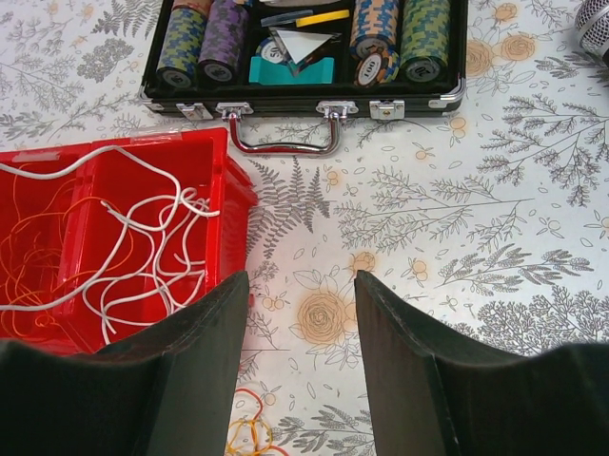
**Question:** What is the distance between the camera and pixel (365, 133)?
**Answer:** ~33.7 centimetres

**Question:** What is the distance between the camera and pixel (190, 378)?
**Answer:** ~7.5 centimetres

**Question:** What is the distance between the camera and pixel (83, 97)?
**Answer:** ~42.7 centimetres

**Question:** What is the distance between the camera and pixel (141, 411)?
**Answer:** ~5.6 centimetres

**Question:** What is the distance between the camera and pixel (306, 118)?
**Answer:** ~35.4 centimetres

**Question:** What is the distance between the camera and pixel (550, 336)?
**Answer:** ~26.7 centimetres

